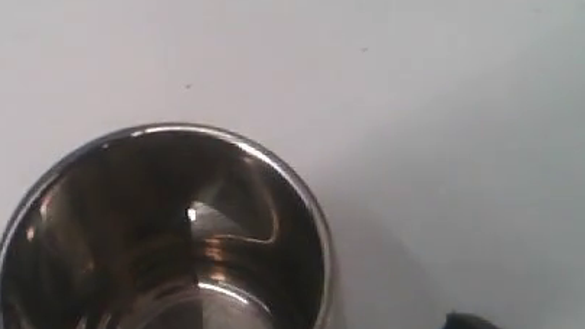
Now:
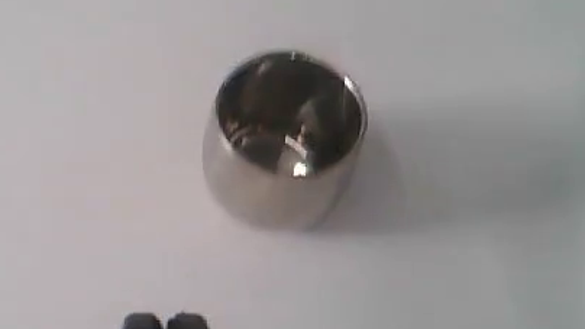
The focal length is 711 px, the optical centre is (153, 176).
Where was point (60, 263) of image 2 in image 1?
out of view
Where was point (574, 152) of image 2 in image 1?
out of view
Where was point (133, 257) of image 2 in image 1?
out of view
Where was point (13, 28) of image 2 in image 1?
out of view
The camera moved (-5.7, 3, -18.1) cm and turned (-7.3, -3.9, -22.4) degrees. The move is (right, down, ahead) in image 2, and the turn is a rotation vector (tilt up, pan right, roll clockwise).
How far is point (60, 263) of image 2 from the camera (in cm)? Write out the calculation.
Match in image 1: out of view, so can't triangulate
Depth by eye: about 37.8 cm
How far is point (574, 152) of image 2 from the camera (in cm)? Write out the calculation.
Match in image 1: out of view, so can't triangulate
Depth by eye: about 38.4 cm
